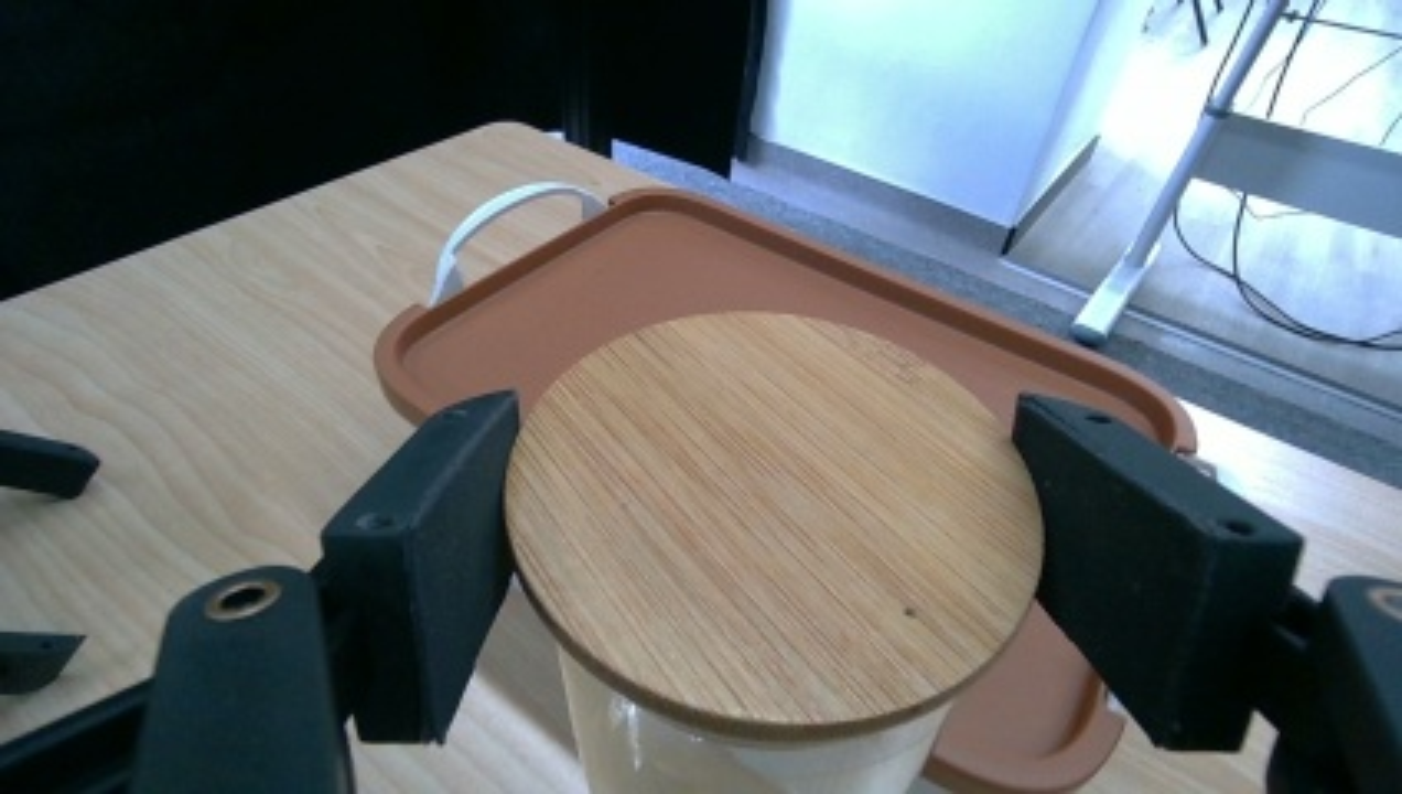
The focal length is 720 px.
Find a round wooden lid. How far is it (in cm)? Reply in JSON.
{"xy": [775, 521], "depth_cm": 7.4}
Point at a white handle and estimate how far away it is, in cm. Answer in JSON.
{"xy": [547, 190], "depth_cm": 30.4}
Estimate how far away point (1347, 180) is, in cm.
144.6
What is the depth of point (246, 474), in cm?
32.9
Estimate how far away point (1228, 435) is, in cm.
38.6
